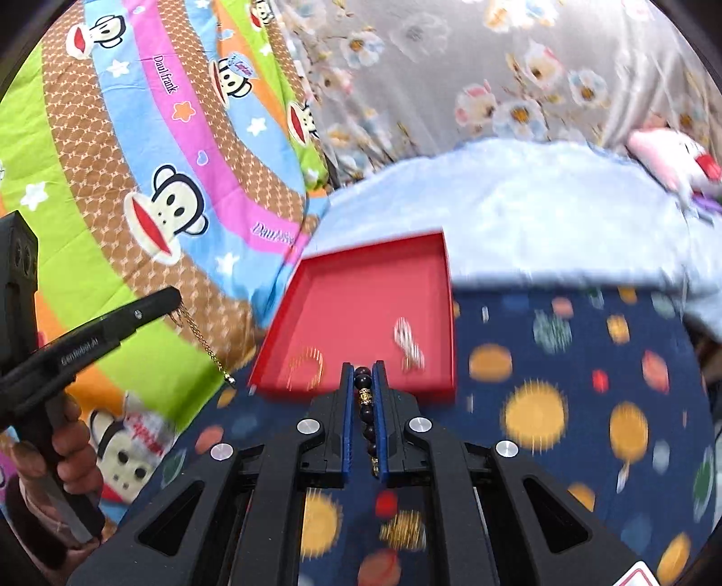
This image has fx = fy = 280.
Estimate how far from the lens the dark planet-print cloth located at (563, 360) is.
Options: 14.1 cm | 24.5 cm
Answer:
24.5 cm
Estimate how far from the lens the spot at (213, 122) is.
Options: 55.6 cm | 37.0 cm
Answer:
55.6 cm
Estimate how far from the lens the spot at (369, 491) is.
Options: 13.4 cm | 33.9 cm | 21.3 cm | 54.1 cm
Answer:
21.3 cm
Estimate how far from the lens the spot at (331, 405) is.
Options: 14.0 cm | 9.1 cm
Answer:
9.1 cm
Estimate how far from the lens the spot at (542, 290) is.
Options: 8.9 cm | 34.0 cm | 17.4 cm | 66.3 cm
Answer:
34.0 cm
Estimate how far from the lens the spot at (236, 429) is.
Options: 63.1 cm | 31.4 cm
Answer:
31.4 cm
